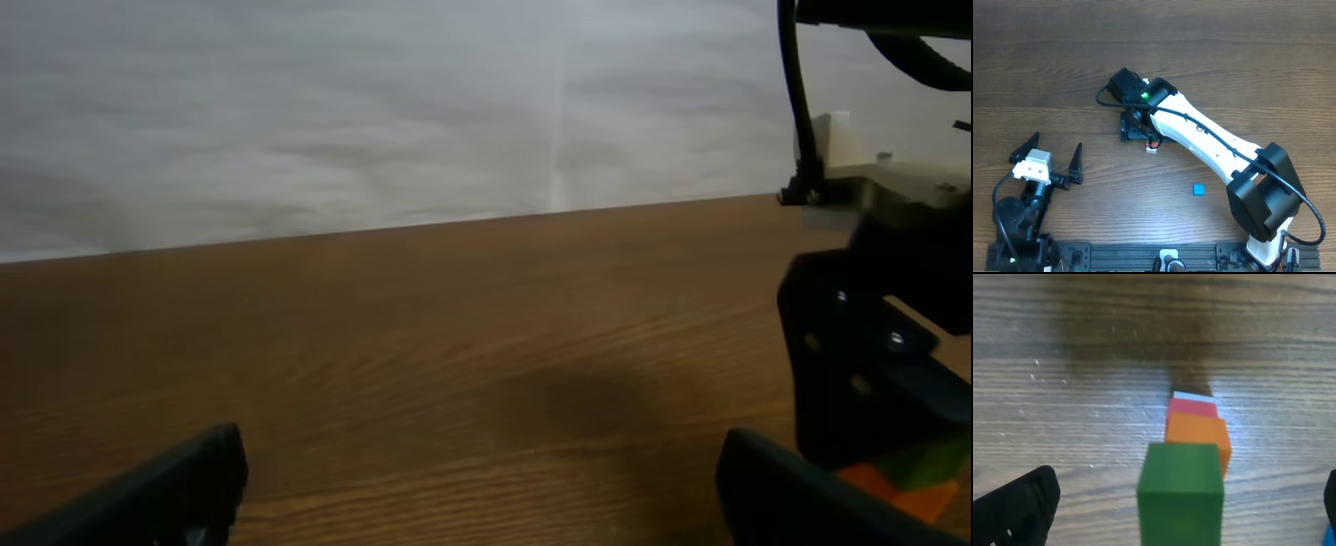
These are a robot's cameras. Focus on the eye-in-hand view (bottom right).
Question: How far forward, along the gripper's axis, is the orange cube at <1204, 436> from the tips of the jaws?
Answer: about 1.5 centimeters

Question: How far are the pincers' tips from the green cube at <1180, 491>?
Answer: about 2.4 centimeters

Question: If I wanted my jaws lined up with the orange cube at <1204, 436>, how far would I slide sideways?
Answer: 0.5 centimeters right

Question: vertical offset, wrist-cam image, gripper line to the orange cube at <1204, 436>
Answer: 0.9 centimeters up

